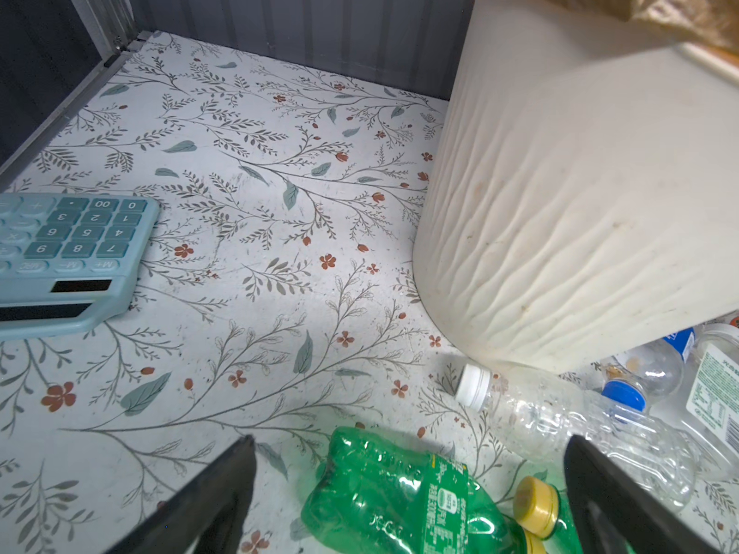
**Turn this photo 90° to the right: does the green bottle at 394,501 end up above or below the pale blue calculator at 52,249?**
below

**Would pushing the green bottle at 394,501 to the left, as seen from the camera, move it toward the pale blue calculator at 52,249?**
yes

